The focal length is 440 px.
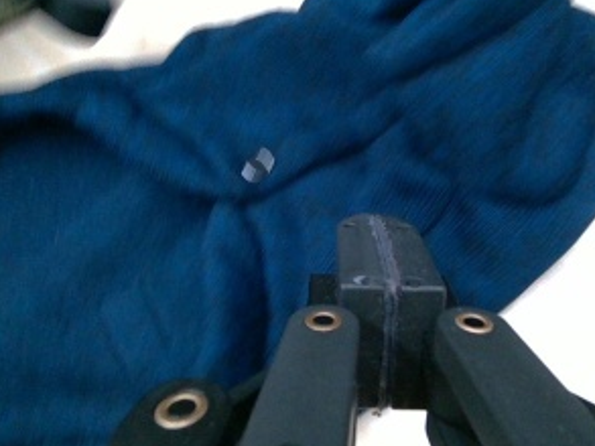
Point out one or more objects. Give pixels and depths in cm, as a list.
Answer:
- garment (204, 226): 18.8 cm

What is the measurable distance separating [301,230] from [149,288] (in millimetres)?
64

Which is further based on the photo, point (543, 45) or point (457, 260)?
point (543, 45)

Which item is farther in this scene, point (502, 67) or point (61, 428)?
point (502, 67)

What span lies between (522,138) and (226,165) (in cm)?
13.0

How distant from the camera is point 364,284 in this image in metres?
0.07

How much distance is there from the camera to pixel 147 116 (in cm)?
21.8

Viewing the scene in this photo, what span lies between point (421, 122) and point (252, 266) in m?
0.10

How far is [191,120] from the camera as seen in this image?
0.21 metres

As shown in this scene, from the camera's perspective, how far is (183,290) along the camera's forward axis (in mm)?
175

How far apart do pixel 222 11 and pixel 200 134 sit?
105 millimetres

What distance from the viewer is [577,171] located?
172mm

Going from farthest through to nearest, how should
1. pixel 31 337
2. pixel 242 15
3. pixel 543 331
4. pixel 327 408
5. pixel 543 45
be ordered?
1. pixel 242 15
2. pixel 543 45
3. pixel 31 337
4. pixel 543 331
5. pixel 327 408

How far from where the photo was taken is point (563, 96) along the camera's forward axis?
0.636 feet

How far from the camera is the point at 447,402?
0.07m

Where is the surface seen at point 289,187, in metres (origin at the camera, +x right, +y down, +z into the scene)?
(-0.003, -0.015, 0.191)

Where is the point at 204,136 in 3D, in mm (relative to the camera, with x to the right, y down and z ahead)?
(-43, -40, 206)

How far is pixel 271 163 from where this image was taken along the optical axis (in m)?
0.20
